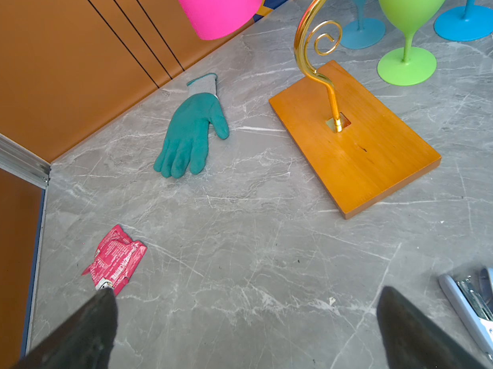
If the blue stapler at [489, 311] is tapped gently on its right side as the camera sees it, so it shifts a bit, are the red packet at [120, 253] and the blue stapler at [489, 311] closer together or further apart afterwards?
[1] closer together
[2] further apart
1

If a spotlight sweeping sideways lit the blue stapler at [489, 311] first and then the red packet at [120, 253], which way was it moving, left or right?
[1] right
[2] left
2

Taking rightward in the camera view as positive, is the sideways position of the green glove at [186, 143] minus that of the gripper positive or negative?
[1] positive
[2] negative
2

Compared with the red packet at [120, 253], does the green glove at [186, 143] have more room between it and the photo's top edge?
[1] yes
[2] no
2

